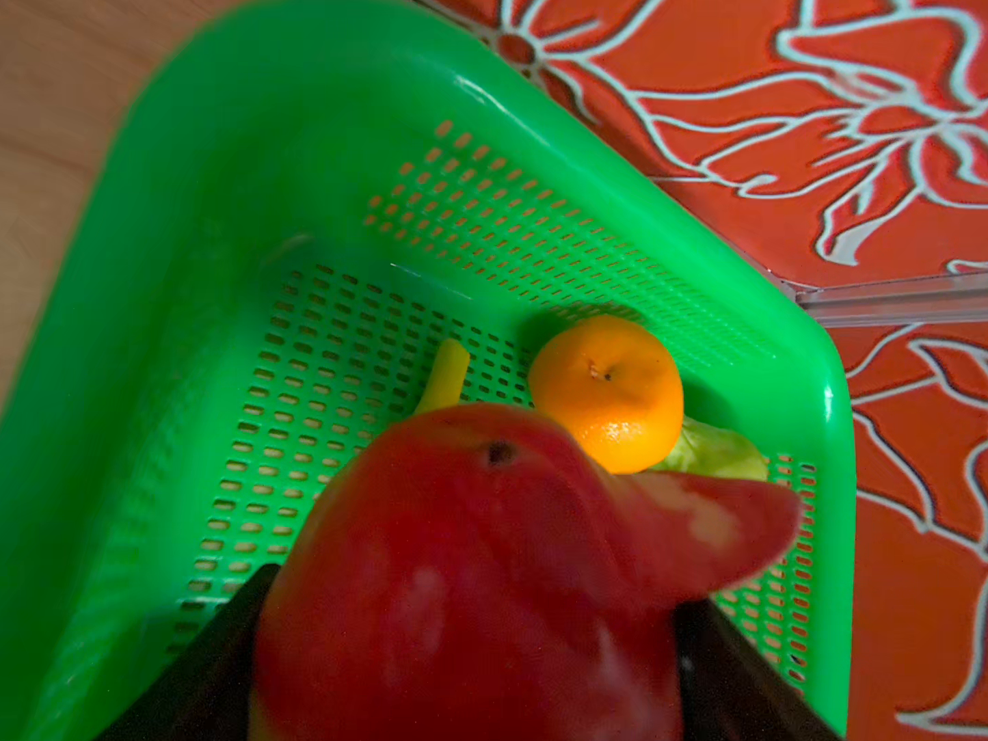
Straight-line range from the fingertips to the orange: 0.169 m.
